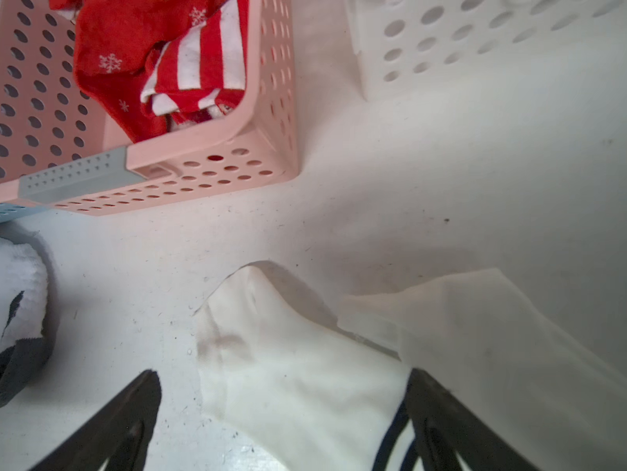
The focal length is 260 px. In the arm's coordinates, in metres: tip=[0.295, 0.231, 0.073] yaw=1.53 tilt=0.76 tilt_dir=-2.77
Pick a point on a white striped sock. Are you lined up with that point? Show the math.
White striped sock: pixel (290, 379)
Going straight down, the gripper lands at: (322, 350)
Error right in the picture ≈ -0.019 m
Error up in the picture ≈ -0.017 m
Picture right, in the arm's axes = (cos(yaw), sin(yaw)) = (cos(1.53), sin(1.53)) = (0.041, 0.999)
Picture up, in the arm's axes = (-sin(yaw), cos(yaw)) = (-0.999, 0.041)
Move = error right × picture right + error up × picture up = -0.019 × (0.041, 0.999) + (-0.017) × (-0.999, 0.041) = (0.016, -0.020) m
New position = tip + move = (0.295, 0.231) + (0.016, -0.020) = (0.311, 0.211) m
Distance to move = √(0.016² + (-0.020)²) = 0.026 m
Lined up (within 0.02 m)? 0.026 ≥ 0.02, so no
